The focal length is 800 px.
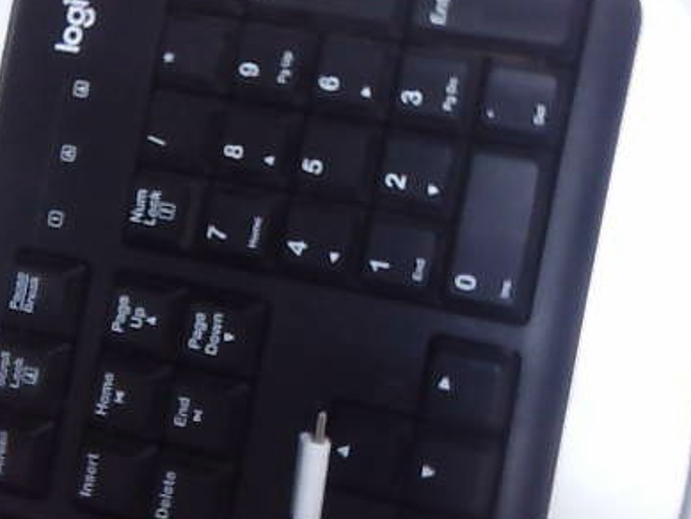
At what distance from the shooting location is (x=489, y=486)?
172 millimetres

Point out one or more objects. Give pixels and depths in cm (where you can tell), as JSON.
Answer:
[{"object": "keyboard", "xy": [322, 70], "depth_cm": 17.7}, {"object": "Type-C charging cable", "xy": [311, 489]}]

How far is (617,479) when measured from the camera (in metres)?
0.185

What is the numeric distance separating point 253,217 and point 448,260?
0.044 metres

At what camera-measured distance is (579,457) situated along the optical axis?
0.186 meters

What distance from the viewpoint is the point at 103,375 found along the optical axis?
0.604 ft

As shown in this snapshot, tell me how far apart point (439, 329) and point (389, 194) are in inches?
1.23

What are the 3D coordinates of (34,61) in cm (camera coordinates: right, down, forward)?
(-7.5, -4.8, 19.1)

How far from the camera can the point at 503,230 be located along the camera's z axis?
0.171 m

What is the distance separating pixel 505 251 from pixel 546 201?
1.4 centimetres

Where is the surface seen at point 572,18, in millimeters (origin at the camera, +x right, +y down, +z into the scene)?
(48, -51, 170)

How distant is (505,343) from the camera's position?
0.174m

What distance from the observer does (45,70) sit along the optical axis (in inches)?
7.49

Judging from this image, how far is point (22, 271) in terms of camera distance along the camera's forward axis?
0.188m
